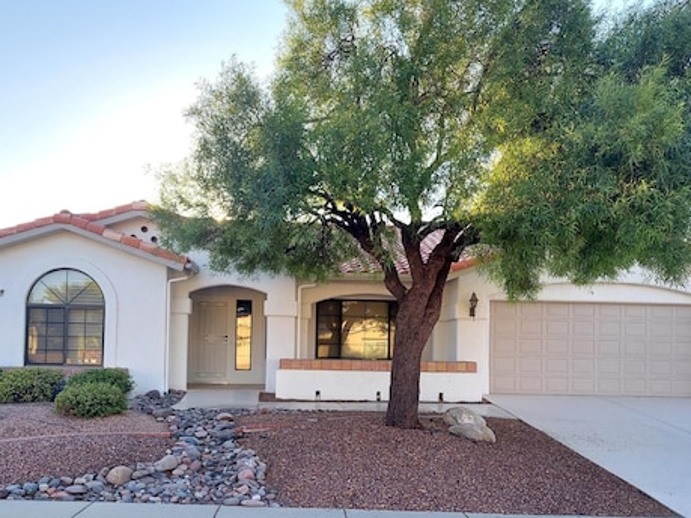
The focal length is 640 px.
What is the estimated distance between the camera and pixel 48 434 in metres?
8.81

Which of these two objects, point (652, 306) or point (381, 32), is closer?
point (381, 32)

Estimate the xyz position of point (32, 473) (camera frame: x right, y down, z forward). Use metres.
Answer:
(-3.54, 2.42, 7.14)

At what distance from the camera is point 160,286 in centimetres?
1306

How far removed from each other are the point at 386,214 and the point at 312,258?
239 cm

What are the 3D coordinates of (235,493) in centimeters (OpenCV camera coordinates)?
(-117, 250, 678)

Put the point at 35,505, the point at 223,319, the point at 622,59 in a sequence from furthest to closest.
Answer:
1. the point at 223,319
2. the point at 622,59
3. the point at 35,505

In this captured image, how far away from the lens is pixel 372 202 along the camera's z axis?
760 cm

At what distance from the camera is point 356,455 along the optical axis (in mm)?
8095

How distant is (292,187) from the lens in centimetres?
772

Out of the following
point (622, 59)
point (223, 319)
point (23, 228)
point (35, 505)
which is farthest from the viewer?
point (223, 319)

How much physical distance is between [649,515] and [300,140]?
566 cm

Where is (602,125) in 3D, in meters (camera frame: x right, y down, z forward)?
(2.58, -1.34, 6.46)

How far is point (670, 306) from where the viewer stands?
14550 millimetres

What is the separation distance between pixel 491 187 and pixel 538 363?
8.28 meters

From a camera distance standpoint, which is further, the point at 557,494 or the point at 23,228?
the point at 23,228

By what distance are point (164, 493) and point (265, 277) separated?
288 inches

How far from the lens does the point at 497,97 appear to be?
304 inches

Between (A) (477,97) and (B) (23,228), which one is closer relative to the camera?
(A) (477,97)

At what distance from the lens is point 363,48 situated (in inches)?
325

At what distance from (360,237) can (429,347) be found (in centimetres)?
753

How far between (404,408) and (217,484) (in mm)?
3309

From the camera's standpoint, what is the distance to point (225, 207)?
8.42 metres
